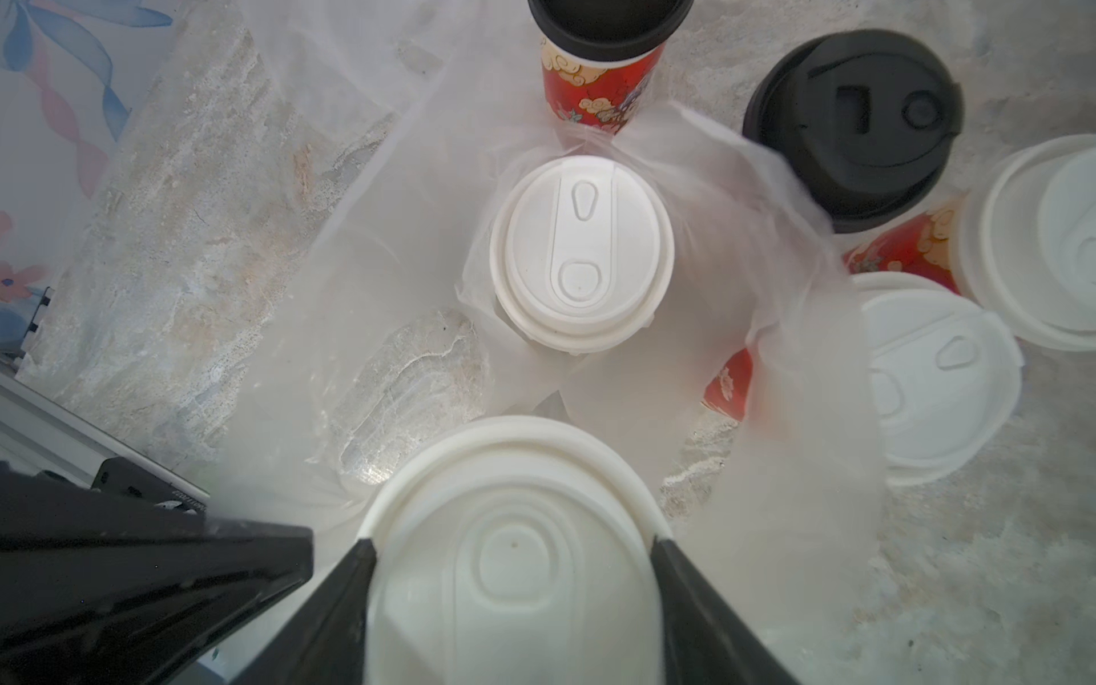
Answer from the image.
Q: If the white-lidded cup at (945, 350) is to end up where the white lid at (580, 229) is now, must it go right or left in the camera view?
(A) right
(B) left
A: (B)
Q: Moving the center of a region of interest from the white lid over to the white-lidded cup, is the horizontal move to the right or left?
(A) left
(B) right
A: (B)
